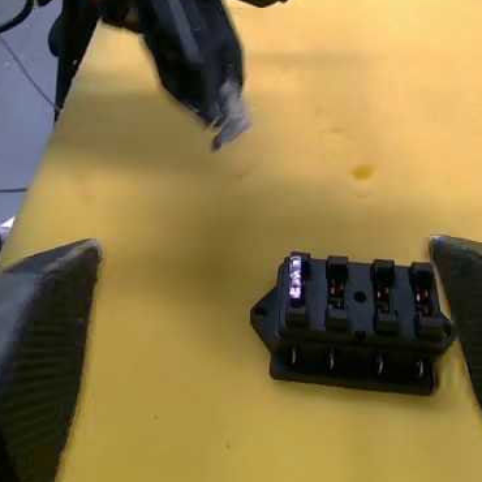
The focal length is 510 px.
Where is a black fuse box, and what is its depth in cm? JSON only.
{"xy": [344, 323], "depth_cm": 18.0}
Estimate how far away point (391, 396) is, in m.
0.193
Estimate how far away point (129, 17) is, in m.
0.212
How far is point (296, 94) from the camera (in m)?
0.320
